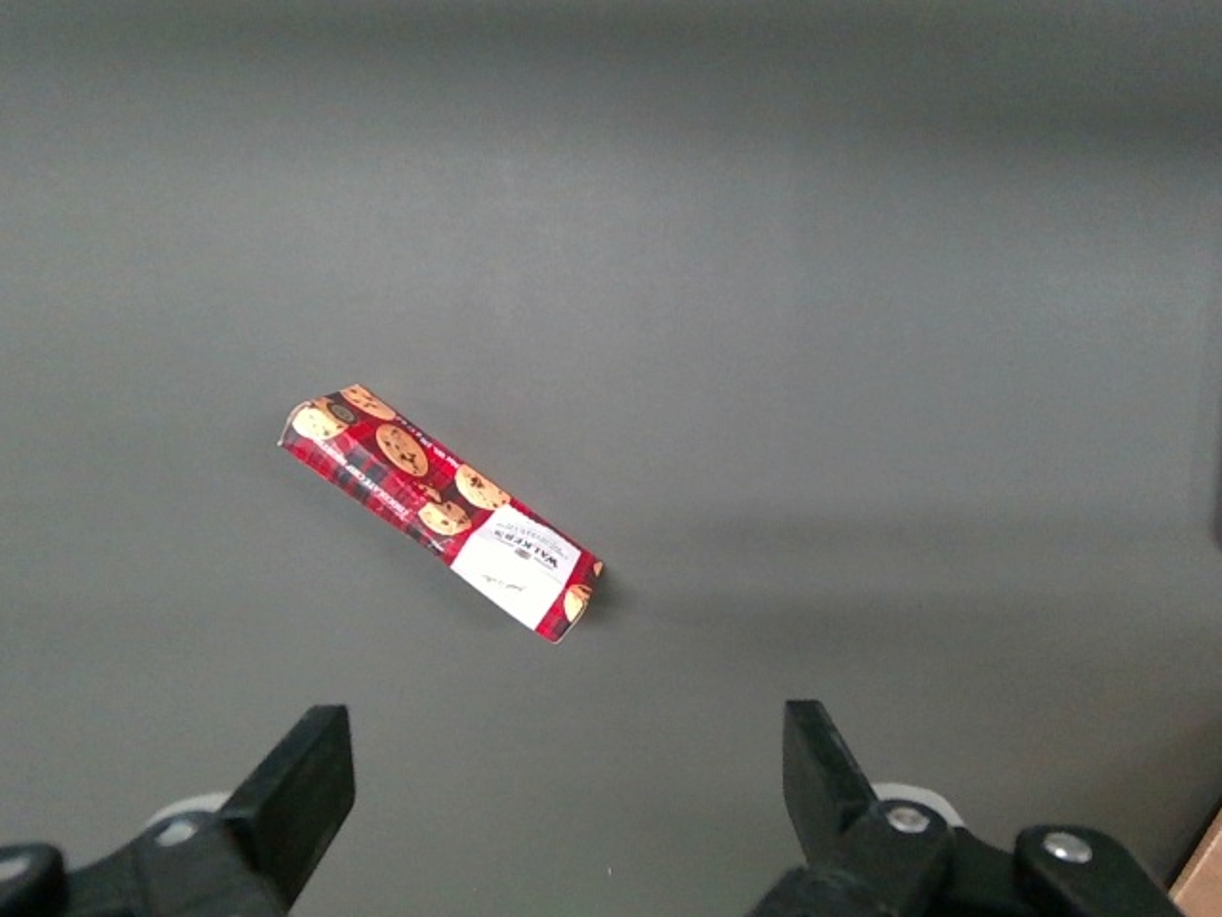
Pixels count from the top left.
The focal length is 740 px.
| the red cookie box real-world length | 23 cm. |
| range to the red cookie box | 49 cm. |
